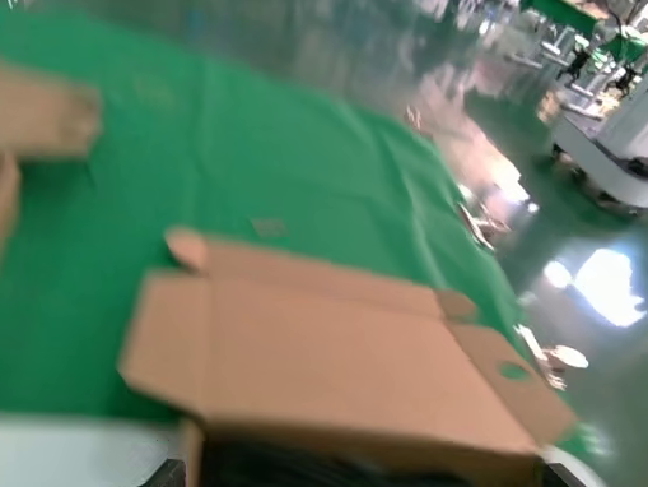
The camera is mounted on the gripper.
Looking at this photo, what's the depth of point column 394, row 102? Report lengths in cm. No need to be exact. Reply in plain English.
The range from the camera to point column 394, row 102 is 304 centimeters.

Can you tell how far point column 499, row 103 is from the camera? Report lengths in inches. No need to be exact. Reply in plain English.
Point column 499, row 103 is at a depth of 153 inches.

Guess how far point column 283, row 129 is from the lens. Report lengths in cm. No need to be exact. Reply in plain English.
The depth of point column 283, row 129 is 67 centimeters.

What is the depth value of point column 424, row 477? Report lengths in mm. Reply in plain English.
The range from the camera to point column 424, row 477 is 316 millimeters.

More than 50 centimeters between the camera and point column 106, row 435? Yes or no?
No

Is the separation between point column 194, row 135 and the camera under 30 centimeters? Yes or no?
No

